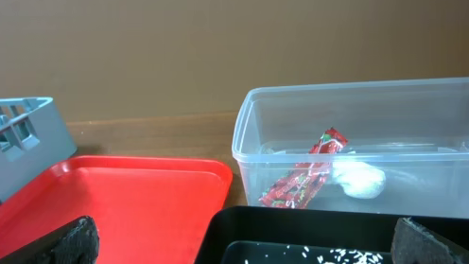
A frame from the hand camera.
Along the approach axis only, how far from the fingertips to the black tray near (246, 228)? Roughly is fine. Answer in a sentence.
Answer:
In the gripper's forward direction, the gap from the tips to the black tray near (246, 228) measures 17 centimetres.
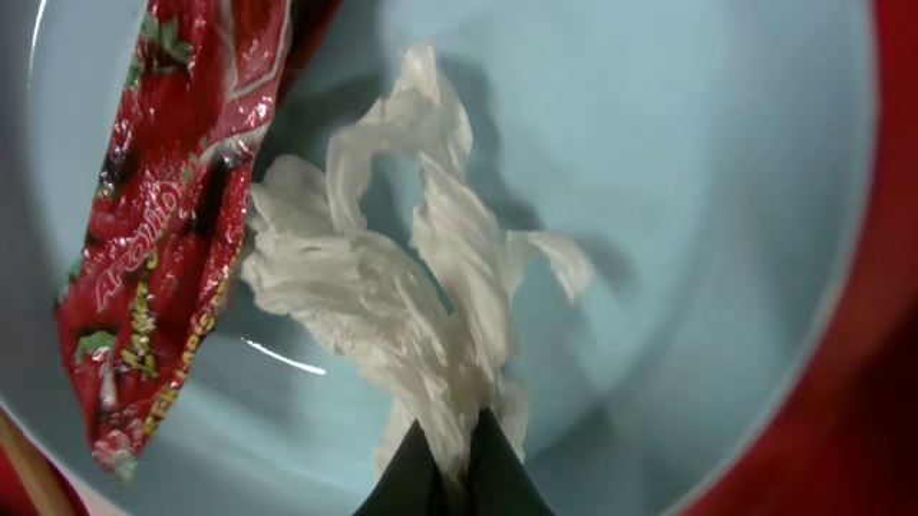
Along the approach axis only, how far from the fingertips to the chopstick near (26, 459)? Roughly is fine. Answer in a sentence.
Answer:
In the gripper's forward direction, the gap from the tips to the chopstick near (26, 459) measures 3 centimetres.
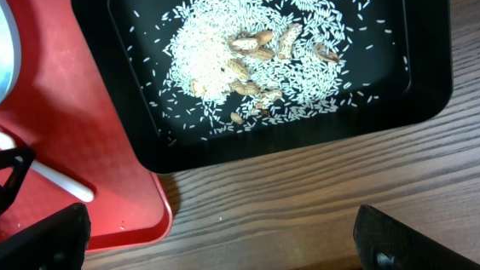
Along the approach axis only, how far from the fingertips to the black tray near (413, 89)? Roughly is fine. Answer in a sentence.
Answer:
In the gripper's forward direction, the gap from the tips to the black tray near (413, 89) measures 16 centimetres.
